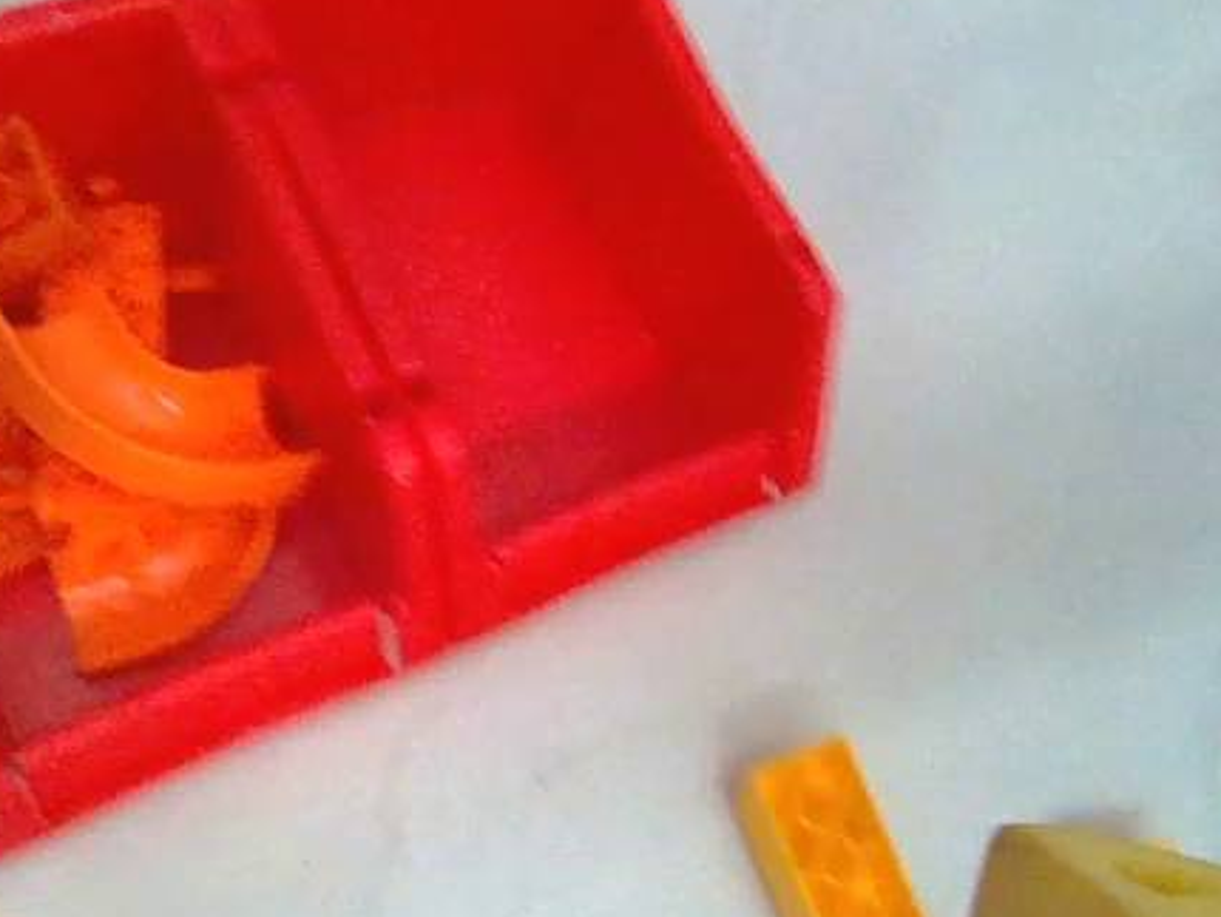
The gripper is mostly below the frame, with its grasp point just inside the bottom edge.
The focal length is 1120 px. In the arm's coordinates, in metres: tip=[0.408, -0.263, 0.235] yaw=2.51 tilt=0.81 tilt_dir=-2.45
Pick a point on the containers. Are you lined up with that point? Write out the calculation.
Containers: pixel (699, 163)
Spot straight below the gripper: (277, 871)
Error right in the picture ≈ 0.102 m
Error up in the picture ≈ 0.182 m
Picture right, in the arm's axes = (cos(yaw), sin(yaw)) = (cos(2.51), sin(2.51)) = (-0.807, 0.590)
Picture up, in the arm's axes = (-sin(yaw), cos(yaw)) = (-0.590, -0.807)
Move = error right * picture right + error up * picture up = 0.102 * (-0.807, 0.590) + 0.182 * (-0.590, -0.807) = (-0.190, -0.087) m
Target = tip + move = (0.408, -0.263) + (-0.190, -0.087) = (0.218, -0.350) m
Length of the move = sqrt((-0.190)^2 + (-0.087)^2) = 0.209 m
Lined up (within 0.02 m)? 0.209 >= 0.02, so no
